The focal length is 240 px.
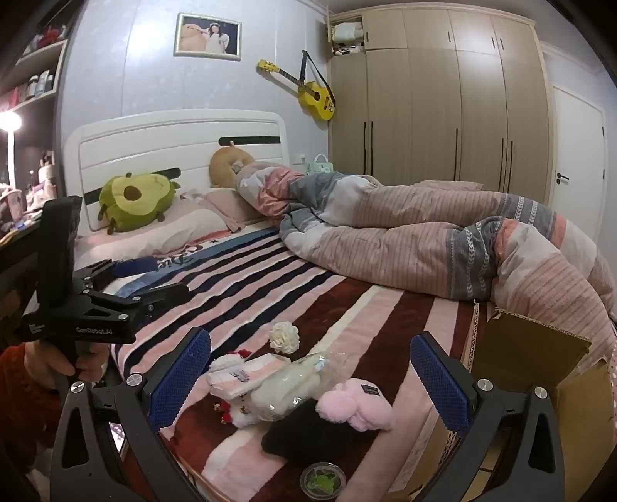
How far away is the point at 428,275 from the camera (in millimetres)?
468

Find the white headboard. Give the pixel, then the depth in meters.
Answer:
[174, 135], 0.962 meters

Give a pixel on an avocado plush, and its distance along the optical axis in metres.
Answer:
(135, 199), 0.742 metres

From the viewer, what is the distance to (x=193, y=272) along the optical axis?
62.7 cm

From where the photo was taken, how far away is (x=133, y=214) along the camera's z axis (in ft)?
2.38

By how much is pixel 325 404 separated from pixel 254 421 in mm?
99

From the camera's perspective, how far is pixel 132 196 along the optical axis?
73.3 cm

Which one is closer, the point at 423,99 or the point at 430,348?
the point at 430,348

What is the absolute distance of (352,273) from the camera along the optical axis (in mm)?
594

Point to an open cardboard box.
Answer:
(536, 371)

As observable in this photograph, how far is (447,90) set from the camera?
131.5cm

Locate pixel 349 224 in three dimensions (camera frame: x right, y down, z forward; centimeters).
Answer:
(12.2, -11.2, 68.0)

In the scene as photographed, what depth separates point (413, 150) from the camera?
1757 mm

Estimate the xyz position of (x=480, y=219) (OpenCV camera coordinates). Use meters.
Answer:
(0.417, -0.106, 0.456)

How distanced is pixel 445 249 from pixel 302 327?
333mm

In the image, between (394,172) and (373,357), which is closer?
(373,357)

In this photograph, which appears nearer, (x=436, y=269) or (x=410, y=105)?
(x=436, y=269)

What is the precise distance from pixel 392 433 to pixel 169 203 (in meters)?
1.12

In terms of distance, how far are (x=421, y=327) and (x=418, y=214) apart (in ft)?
0.96

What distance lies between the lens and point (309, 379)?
26.9cm
